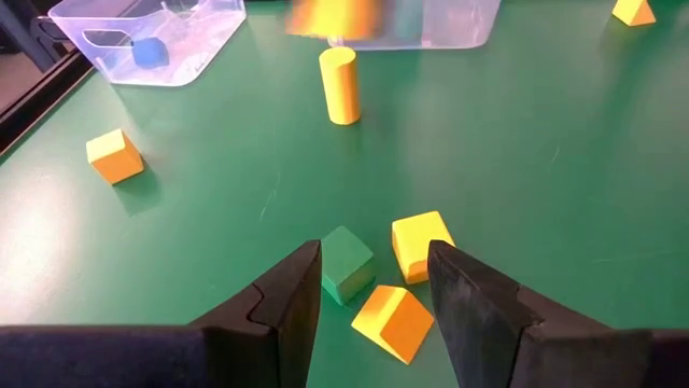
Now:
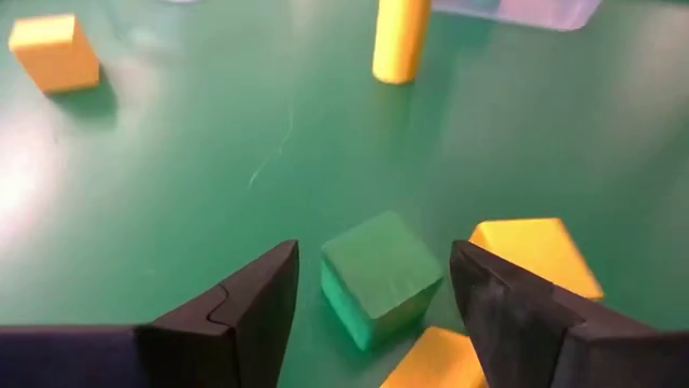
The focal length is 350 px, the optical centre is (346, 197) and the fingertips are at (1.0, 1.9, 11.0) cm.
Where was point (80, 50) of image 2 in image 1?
[130, 151]
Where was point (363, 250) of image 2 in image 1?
[329, 250]
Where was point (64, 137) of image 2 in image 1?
[131, 212]
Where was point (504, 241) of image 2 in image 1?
[406, 232]
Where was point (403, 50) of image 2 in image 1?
[345, 99]
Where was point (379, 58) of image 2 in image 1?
[331, 108]
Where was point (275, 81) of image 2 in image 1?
[262, 138]
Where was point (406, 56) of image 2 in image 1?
[348, 103]
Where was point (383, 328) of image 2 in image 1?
[349, 291]
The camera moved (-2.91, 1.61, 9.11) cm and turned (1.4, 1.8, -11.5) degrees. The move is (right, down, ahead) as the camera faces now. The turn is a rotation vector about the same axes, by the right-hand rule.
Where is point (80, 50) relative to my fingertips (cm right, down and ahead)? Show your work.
Match in image 1: (130, 151)
Lens distortion: small
Corrected for the turn = (130, 151) rotated by (-1.4, -1.8, 11.5) degrees = (129, 115)
Parallax in y = 115 - 50 = 65 px
Pixels from centre = 115 - 197 = -82 px
Depth = (focal length × move down - pixels from centre × move ahead) / parallax = (350 × 1.61 - (-82) × 9.11) / 65 = (563.5 - (-747.02)) / 65 = 1310.52 / 65 = 20.2 cm
Right of the camera ≈ -15.6 cm
Down from the camera ≈ -8.6 cm
From the fingertips = (right, down, depth) - fingertips = (-15.6, -8.6, 20.2) - (1.0, 1.9, 11.0) = (-16.6, -10.5, 9.2) cm
Between the fingers? no
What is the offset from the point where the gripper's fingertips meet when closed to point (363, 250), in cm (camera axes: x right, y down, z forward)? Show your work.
Match in image 1: (329, 250)
Lens distortion: small
Corrected for the turn = (329, 250) rotated by (-1.4, -1.8, 11.5) degrees = (307, 253)
Parallax in x = 307 - 363 = -56 px
Pixels from centre = 307 - 346 = -39 px
Depth = (focal length × move right - pixels from centre × move ahead) / parallax = (350 × (-2.91) - (-39) × 9.11) / (-56) = (-1018.5 - (-355.29)) / (-56) = -663.21 / (-56) = 11.8 cm
Right of the camera = (x - centre x) × depth / focal length = (363 - 346) × 11.8 / 350 = 0.6 cm
Down from the camera = (y - centre y) × depth / focal length = (250 - 197) × 11.8 / 350 = 1.8 cm
From the fingertips = (right, down, depth) - fingertips = (0.6, 1.8, 11.8) - (1.0, 1.9, 11.0) = (-0.4, -0.1, 0.8) cm
Between the fingers? maybe
